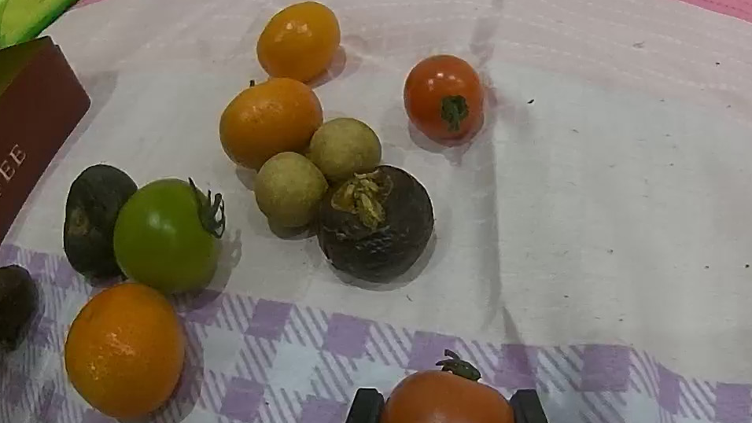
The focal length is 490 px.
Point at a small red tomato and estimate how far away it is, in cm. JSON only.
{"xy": [443, 95], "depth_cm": 15.9}
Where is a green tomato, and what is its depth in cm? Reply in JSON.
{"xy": [167, 230], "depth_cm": 12.8}
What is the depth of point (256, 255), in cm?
15.6
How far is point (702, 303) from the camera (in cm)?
14.1
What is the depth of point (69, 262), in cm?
14.4
